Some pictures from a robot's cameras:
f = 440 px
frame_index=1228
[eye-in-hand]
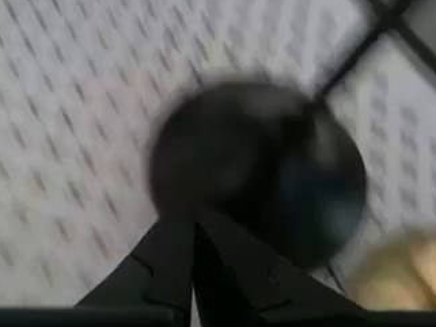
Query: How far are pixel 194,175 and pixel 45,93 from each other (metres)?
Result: 0.057 meters
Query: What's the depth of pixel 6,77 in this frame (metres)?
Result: 0.132 meters
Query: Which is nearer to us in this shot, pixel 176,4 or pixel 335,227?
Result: pixel 335,227
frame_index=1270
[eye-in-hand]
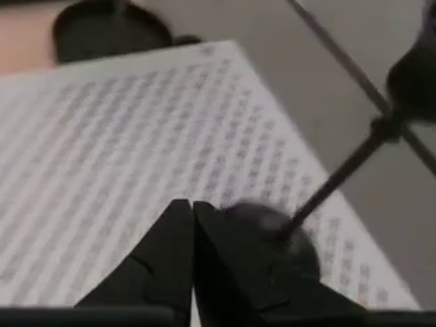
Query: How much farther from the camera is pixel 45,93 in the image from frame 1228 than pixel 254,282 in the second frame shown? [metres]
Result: 0.067 meters
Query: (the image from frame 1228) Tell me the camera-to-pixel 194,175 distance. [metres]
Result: 0.119 meters
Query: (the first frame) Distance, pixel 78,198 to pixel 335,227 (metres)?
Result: 0.071 meters
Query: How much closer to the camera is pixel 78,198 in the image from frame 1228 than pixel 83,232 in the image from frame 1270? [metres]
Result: 0.112 meters
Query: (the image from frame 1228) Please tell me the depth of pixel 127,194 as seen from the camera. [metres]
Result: 0.128 meters
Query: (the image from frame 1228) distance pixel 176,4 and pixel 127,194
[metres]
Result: 0.079 meters
